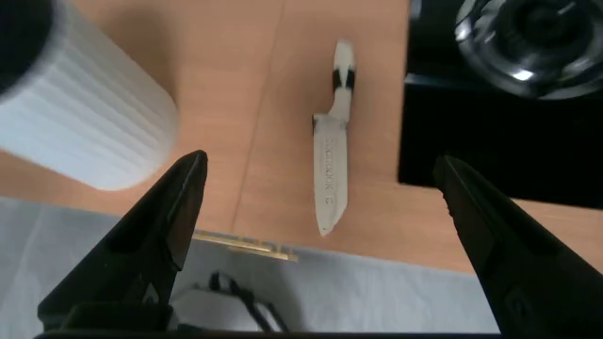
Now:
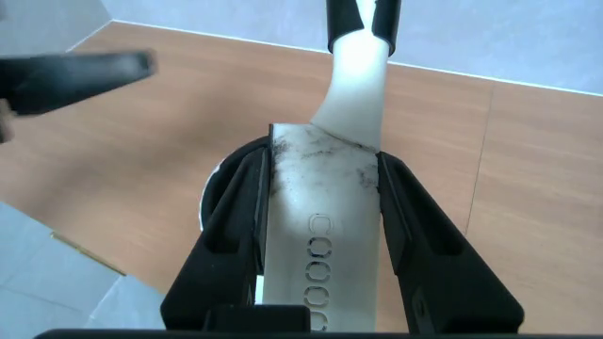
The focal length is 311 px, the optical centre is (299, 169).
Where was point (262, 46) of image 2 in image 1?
out of view
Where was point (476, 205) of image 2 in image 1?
[281, 40]
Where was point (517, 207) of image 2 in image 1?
[317, 34]
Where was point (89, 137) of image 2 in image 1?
out of view
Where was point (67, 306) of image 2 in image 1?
out of view
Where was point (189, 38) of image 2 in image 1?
out of view
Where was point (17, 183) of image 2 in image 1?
out of view
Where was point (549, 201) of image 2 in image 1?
[345, 22]
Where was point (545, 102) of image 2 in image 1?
out of view
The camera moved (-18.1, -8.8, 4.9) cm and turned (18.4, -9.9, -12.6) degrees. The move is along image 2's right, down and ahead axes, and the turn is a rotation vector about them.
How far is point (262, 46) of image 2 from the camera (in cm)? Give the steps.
Same point in image 1: out of view, so can't triangulate
Estimated depth ≈ 85.1 cm
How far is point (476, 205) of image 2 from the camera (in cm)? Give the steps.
Same point in image 1: (281, 40)
Lens distortion: small
Without the rotation = (281, 40) rotated by (-18.4, 9.9, 12.6) degrees = (351, 150)
Shift in x = 351 - 476 = -125 px
Pixels from centre = 351 - 299 = 52 px
Depth = (focal length * move right - pixels from centre * move ahead) / shift = (311 * (-18.1) - 52 * 4.9) / (-125) = (-5629.1 - 254.8) / (-125) = -5883.9 / (-125) = 47.1 cm
